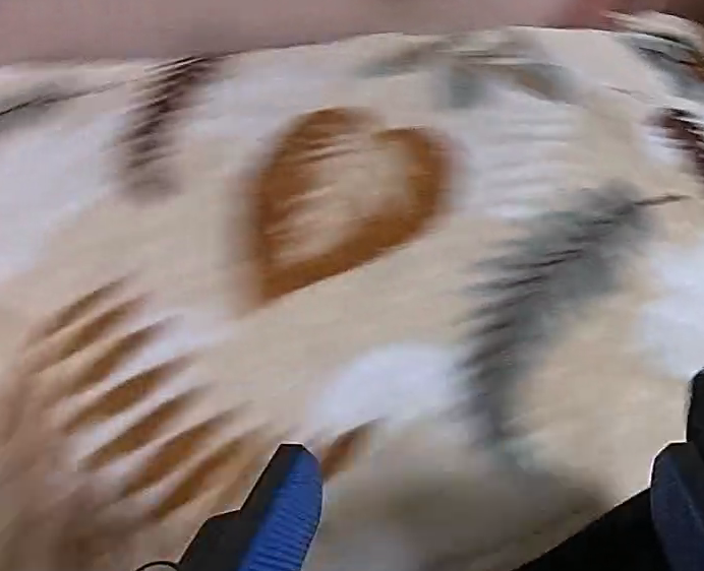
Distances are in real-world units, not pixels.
**Question:** Any idea how far the point at column 117, row 510 is from the point at column 9, row 485? A rough figure will do.
**Answer:** 5 cm.

**Question:** Looking at this photo, is the point at column 684, row 205 farther from the camera than the point at column 167, row 173?
**Answer:** Yep.

**Question:** How far is the point at column 684, row 138 from where the picture was taken? A rough figure will do.
**Answer:** 44 cm.

**Question:** The point at column 9, row 485 is it farther from camera than the point at column 3, row 311?
**Answer:** Nope.

**Question:** In this photo, does the point at column 117, row 510 lie less than 10 cm from the point the shot was taken from?
**Answer:** Nope.

